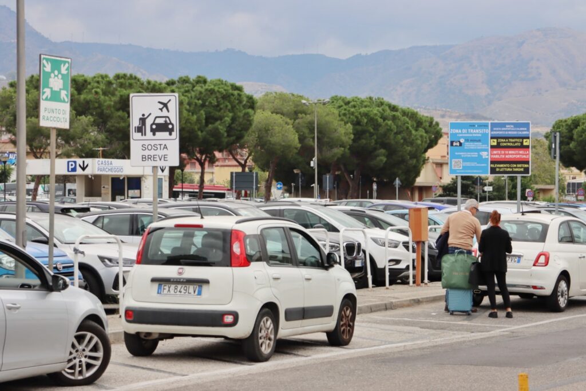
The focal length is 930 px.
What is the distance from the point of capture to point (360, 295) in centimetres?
1728

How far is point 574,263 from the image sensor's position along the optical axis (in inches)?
630

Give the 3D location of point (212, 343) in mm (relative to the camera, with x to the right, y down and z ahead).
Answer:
(-1012, 1859, 11734)

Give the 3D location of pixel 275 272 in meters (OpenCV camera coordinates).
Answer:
(-0.19, 0.84, 10.14)

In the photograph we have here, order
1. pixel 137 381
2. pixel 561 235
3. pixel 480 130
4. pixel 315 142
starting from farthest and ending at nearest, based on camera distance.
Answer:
pixel 315 142
pixel 480 130
pixel 561 235
pixel 137 381

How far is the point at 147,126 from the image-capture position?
1310 cm

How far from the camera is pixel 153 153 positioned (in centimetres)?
1305

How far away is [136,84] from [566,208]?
37.6 metres

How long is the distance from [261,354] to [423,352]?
2105 mm

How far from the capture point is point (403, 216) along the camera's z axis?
2805 cm

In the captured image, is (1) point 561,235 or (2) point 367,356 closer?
(2) point 367,356

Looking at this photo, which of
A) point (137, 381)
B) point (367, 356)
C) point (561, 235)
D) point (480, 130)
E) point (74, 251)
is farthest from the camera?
point (480, 130)

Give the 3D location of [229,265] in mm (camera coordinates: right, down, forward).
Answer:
(-665, 728, 9719)

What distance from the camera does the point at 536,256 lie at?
615 inches

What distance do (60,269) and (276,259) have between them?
453 centimetres

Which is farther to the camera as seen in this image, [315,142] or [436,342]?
[315,142]

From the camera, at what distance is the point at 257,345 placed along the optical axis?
984 cm

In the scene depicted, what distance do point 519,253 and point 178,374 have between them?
26.8 ft

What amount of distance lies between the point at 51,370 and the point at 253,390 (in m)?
1.77

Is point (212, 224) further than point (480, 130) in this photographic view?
No

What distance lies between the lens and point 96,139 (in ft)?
204

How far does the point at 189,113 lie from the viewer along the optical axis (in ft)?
210

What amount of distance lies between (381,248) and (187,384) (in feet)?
37.2
